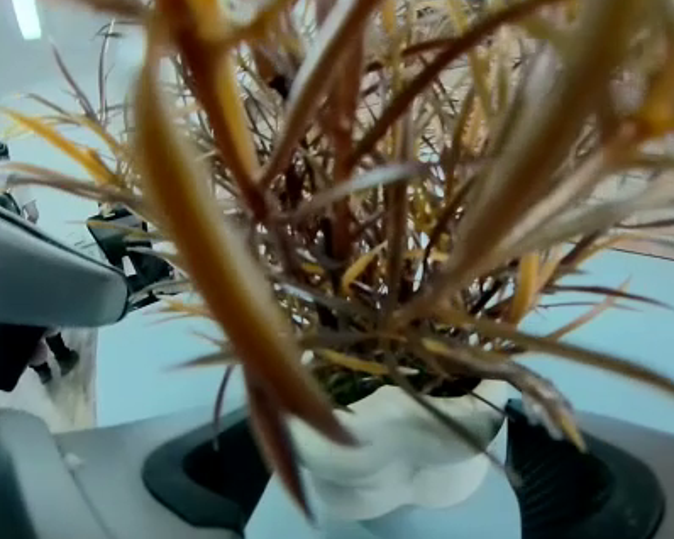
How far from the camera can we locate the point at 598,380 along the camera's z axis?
0.13 metres

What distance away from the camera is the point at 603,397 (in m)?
0.11

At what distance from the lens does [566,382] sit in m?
0.14

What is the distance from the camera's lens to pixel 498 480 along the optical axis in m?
0.10

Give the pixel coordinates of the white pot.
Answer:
(395,444)

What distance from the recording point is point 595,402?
0.11m
